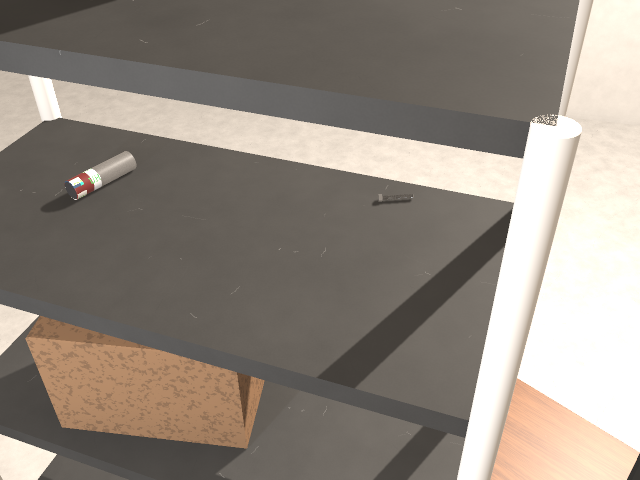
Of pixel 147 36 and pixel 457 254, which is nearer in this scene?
pixel 147 36

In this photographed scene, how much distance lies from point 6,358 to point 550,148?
491 millimetres

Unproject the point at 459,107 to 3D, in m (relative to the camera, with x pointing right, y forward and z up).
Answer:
(0.047, 0.223, 0.044)

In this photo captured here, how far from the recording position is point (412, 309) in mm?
370

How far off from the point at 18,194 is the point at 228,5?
24.2 centimetres

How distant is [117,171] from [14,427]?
20.8cm

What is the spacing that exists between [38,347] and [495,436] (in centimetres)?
29.9

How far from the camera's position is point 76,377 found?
0.46 metres

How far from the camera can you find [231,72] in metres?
0.25

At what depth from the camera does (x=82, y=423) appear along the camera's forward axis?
489mm

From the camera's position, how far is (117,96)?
363.7 centimetres

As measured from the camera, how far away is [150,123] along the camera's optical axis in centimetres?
339.5

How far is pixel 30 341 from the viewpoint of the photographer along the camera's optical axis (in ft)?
1.44

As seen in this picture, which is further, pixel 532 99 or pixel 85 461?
pixel 85 461

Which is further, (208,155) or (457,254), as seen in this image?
(208,155)

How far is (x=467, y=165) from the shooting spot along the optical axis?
3052 millimetres

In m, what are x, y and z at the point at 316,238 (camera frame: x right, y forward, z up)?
(-0.002, 0.420, 0.001)
